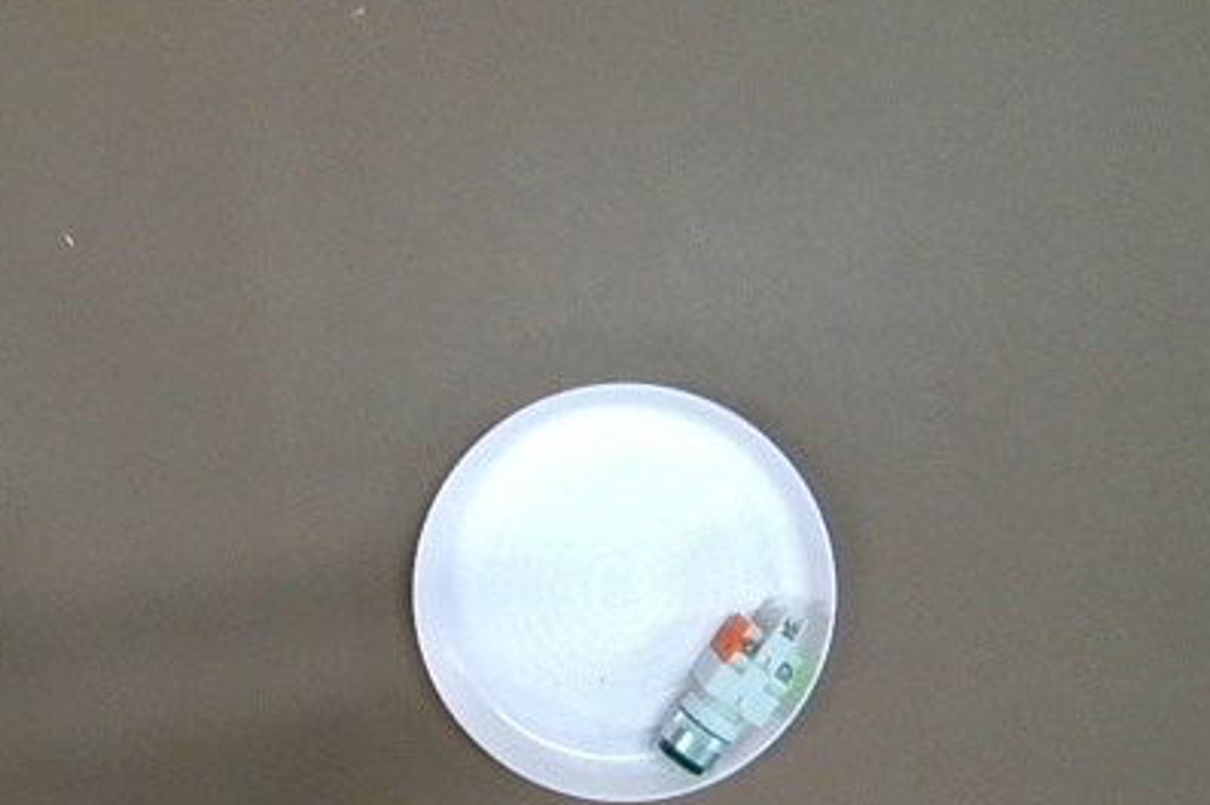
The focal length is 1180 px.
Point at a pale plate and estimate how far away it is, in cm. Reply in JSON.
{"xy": [620, 516], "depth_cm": 52.8}
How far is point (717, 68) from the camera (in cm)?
51.9
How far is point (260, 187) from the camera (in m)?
0.534
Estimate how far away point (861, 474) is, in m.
0.525
